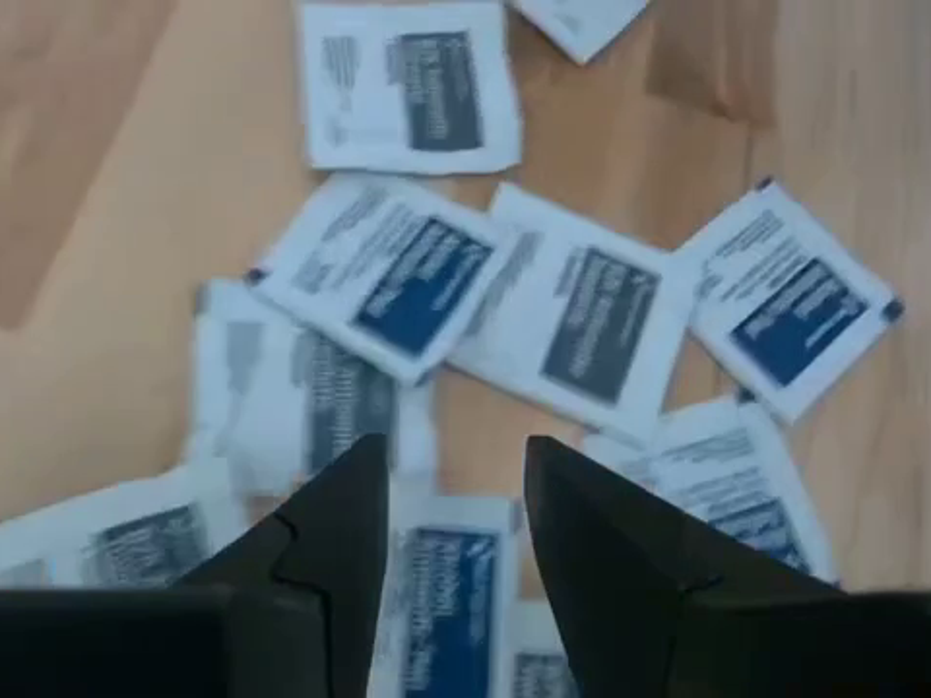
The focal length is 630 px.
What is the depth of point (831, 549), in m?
0.147
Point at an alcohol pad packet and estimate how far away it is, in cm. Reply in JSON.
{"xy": [412, 113], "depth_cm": 16.7}
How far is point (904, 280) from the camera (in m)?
0.168
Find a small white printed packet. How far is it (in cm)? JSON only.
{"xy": [714, 464], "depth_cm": 15.0}
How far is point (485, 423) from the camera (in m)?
0.148
